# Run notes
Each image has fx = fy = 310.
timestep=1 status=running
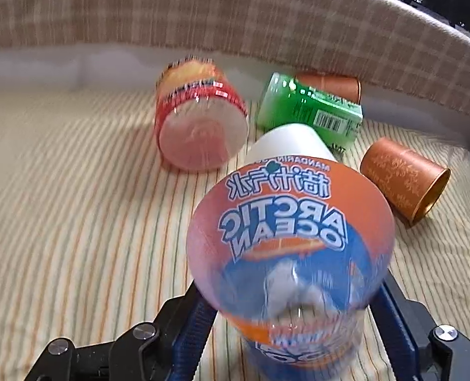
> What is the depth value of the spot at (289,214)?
8.4cm
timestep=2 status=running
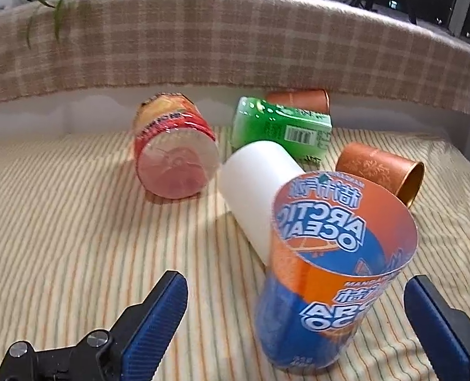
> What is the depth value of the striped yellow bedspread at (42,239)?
25.6cm
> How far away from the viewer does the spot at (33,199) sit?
29.5cm
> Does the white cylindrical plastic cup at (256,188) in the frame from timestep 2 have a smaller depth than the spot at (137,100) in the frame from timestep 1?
Yes
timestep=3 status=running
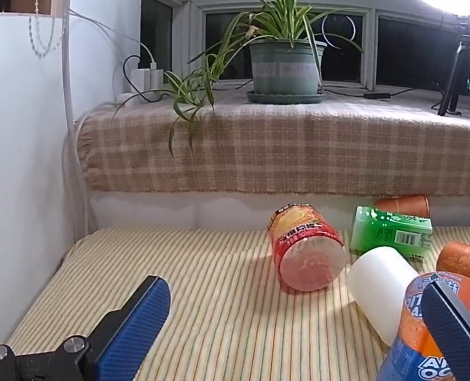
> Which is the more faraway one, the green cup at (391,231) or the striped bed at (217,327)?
The green cup
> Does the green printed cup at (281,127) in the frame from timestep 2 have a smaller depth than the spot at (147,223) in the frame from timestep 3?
Yes
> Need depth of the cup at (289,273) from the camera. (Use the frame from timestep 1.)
7.6cm
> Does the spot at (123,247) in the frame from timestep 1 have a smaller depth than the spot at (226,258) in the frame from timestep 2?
Yes
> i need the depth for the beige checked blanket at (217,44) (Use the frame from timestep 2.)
37.0cm
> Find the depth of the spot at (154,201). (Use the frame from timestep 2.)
30.9cm
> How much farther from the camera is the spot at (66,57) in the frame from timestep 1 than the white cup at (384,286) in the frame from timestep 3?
9.2cm
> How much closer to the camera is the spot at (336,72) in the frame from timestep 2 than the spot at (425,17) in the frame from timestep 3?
51.1cm
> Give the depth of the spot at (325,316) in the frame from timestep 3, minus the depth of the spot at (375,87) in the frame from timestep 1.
-9.4cm
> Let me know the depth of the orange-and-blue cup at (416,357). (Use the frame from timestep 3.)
14.7cm
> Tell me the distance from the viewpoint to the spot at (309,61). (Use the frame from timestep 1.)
37.7cm
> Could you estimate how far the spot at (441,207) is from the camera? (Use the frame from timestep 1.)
32.0cm
